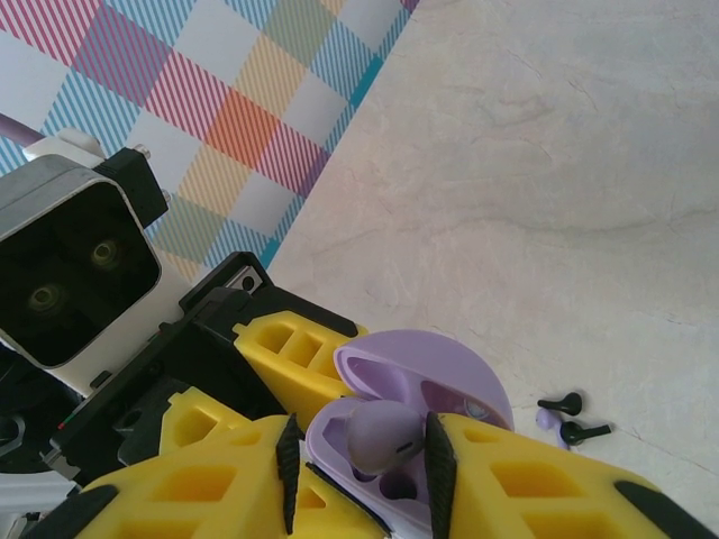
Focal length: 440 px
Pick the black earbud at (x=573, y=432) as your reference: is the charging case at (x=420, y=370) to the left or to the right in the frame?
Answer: left
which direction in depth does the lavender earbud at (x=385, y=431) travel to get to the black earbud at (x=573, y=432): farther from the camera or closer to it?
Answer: farther
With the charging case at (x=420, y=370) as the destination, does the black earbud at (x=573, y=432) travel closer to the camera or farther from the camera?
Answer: closer
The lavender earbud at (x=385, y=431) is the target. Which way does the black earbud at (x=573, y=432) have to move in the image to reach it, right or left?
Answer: left
